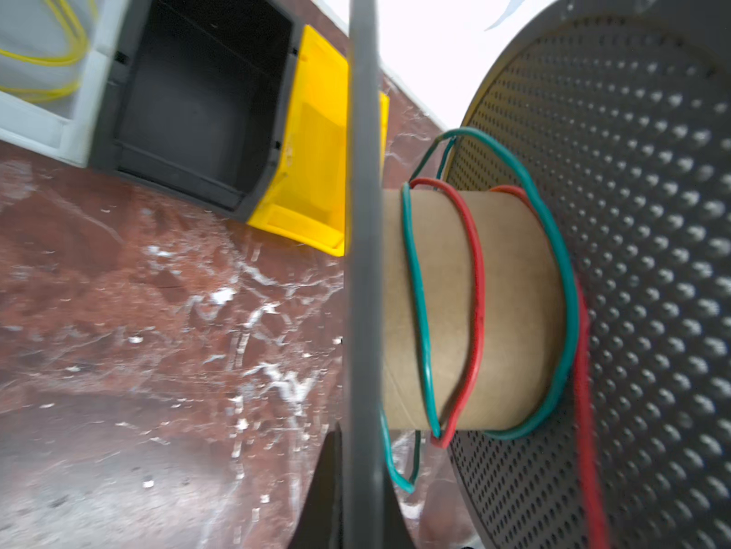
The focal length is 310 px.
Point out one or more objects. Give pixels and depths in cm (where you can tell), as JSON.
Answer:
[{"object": "black bin", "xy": [200, 104], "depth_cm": 29.0}, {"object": "yellow cable", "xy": [53, 61]}, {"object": "white bin", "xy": [71, 119], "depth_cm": 19.0}]

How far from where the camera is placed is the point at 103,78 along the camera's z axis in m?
0.182

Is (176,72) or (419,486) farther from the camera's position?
(419,486)

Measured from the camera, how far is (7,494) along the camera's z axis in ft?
0.646

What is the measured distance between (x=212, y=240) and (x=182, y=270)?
0.038 m

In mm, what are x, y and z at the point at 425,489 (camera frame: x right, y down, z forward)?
(96, 330, 511)

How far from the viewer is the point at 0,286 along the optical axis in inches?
7.82

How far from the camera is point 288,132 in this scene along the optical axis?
0.886 ft

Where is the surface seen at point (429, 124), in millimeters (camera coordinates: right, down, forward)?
(115, -255, 566)

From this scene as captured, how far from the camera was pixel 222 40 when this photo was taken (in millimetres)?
303

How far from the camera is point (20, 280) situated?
20.5 centimetres

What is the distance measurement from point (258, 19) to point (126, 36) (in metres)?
0.130

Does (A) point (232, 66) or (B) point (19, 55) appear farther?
(A) point (232, 66)

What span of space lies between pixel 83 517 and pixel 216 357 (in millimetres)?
137

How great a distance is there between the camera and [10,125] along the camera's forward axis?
0.181m

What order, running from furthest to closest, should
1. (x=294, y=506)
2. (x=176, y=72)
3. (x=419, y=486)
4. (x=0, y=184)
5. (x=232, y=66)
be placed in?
(x=419, y=486)
(x=294, y=506)
(x=232, y=66)
(x=176, y=72)
(x=0, y=184)

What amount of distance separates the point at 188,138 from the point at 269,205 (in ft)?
0.316

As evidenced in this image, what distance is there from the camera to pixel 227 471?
296 millimetres
